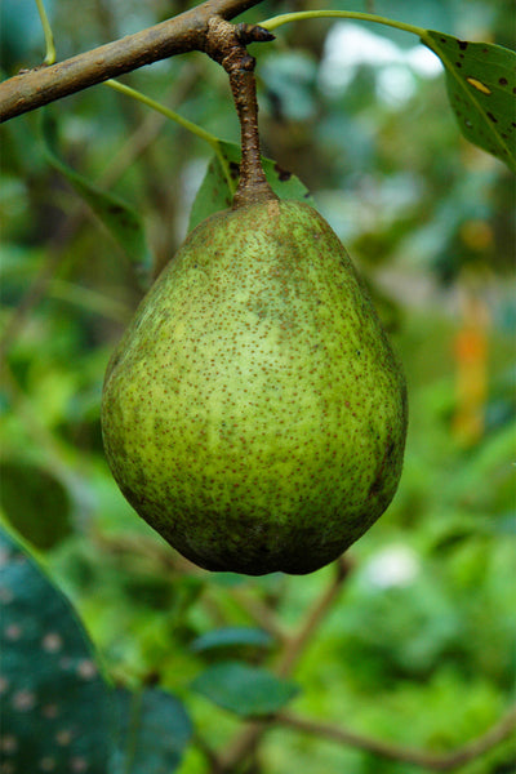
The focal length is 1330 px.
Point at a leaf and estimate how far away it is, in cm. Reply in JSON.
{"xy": [99, 200], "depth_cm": 37.6}
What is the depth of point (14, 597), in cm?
33.7
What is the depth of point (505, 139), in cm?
33.9
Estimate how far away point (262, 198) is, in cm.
32.2
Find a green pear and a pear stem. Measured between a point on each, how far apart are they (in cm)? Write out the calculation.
Green pear: at (257, 396), depth ≈ 29.7 cm
Pear stem: at (244, 102), depth ≈ 30.9 cm
Gap in the image plane ≈ 6.8 cm
Depth gap = 30.9 − 29.7 = 1.2 cm
Distance = √(gap in the image plane² + depth gap²) = √(6.8² + 1.2²) = 6.9 cm
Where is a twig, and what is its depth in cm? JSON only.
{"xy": [312, 621], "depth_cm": 52.1}
